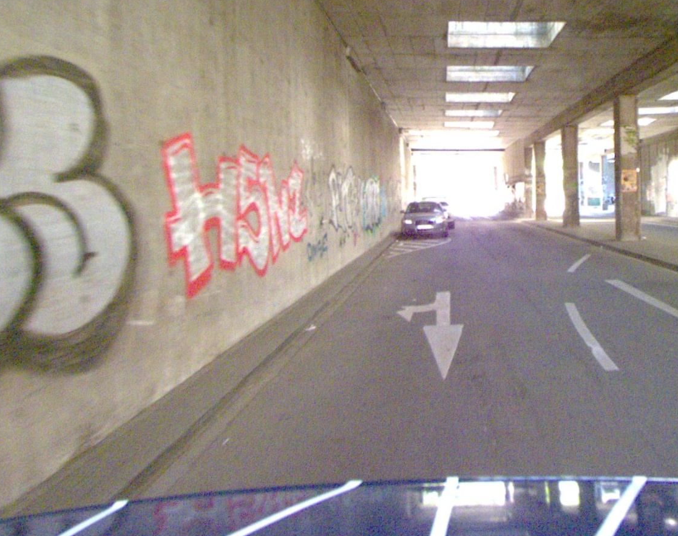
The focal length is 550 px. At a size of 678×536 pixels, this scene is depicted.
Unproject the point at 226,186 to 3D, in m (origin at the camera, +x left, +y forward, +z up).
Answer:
(1.06, 5.82, 0.84)

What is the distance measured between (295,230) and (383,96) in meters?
11.0

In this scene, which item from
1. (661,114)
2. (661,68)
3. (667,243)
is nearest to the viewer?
(661,68)

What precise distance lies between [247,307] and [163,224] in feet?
6.68

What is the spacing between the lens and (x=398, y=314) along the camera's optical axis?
806 centimetres

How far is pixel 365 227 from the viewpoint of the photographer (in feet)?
49.8

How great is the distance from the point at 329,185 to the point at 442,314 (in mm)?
3940

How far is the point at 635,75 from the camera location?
1239 cm

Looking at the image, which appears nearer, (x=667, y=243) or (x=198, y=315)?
(x=198, y=315)

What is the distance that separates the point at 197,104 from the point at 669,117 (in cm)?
2346

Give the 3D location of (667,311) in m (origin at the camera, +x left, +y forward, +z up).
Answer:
(-4.50, 6.94, -0.64)

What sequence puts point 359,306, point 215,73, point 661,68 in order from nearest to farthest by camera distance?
1. point 215,73
2. point 359,306
3. point 661,68

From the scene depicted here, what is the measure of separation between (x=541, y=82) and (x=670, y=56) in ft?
15.3

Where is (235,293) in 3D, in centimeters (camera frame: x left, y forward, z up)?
(99, 615, -23)

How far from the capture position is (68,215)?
357cm

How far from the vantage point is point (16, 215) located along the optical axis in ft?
10.5

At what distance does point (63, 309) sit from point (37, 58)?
1.39m

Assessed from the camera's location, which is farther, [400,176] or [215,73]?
[400,176]

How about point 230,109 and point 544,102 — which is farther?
point 544,102

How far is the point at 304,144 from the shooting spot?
8809 millimetres

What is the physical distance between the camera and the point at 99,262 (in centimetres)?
384

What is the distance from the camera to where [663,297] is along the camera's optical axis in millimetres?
7768

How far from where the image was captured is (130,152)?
163 inches
